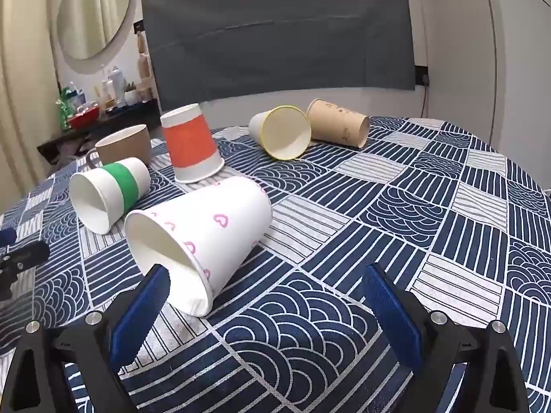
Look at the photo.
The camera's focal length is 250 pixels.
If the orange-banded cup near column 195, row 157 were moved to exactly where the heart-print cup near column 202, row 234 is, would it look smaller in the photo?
no
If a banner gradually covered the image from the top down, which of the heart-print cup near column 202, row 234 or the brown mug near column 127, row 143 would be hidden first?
the brown mug
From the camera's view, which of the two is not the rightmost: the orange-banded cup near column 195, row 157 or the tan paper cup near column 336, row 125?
the orange-banded cup
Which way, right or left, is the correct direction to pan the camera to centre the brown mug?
left
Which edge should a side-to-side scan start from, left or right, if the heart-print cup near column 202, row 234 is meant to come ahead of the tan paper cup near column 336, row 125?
left
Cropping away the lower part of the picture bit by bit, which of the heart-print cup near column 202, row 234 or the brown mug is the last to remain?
the brown mug
